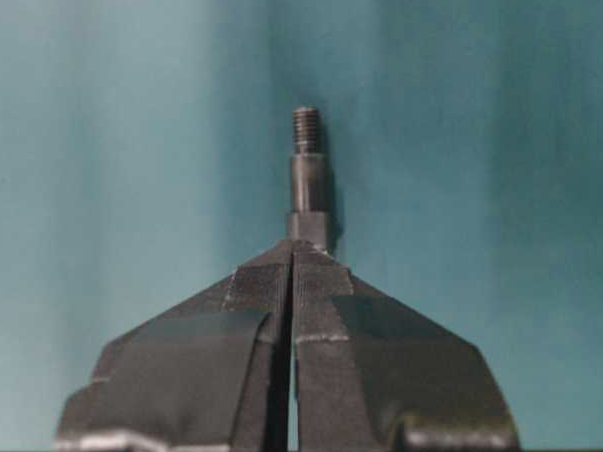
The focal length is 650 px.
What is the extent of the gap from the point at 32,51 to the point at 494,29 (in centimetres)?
17.2

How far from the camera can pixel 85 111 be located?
9.66 inches

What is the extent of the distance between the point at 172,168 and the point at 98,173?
0.028m

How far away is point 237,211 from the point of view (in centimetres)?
24.9

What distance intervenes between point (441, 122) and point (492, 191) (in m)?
0.033

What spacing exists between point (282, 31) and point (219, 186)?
6.2cm

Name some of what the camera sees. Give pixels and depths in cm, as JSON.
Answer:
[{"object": "shaft", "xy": [310, 182], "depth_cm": 23.8}]

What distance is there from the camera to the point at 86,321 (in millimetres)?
253

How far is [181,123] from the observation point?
246mm

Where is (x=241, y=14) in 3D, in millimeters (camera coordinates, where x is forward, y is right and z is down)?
(243, -22, -78)

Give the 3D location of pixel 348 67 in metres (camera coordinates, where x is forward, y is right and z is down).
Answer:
(0.245, 0.018, -0.059)

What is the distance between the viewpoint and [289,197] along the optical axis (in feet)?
0.817

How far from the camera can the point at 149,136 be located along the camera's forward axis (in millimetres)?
246

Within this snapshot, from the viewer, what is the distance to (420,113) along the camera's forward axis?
0.812 feet

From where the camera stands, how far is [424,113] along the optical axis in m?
0.247
